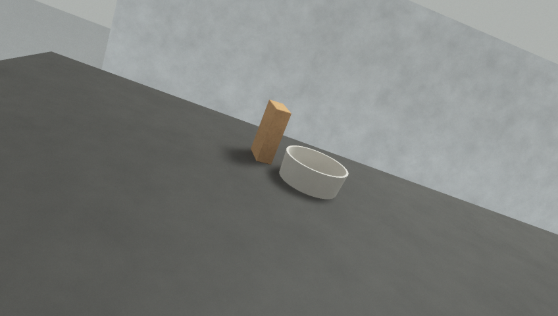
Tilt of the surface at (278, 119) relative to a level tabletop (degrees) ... 90 deg
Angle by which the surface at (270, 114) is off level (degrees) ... 89 deg
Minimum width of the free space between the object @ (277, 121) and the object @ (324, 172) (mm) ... 15 mm
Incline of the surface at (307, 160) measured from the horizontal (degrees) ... 85 deg
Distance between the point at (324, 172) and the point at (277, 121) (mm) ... 130 mm
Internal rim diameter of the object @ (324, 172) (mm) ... 102 mm
